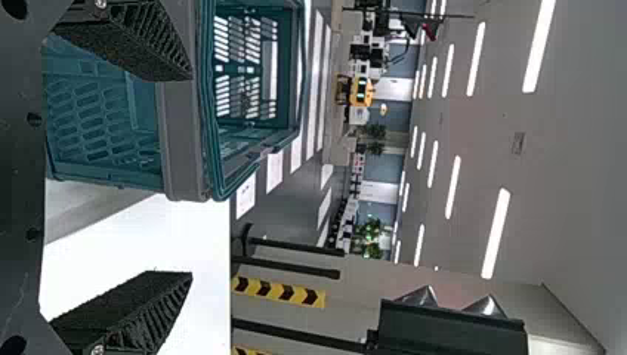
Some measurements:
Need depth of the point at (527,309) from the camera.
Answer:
Around 248.6 cm.
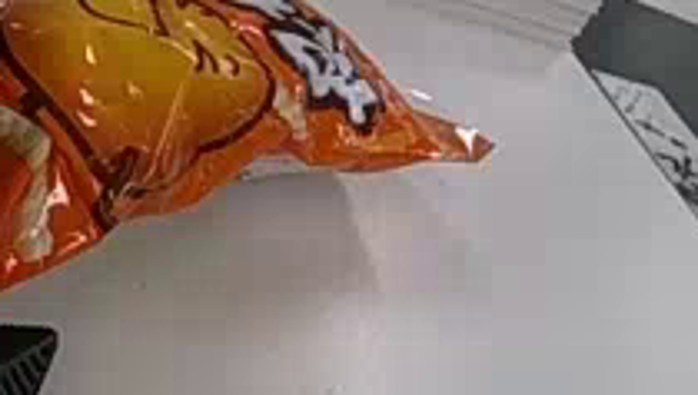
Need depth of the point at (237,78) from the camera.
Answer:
Around 20.2 cm.
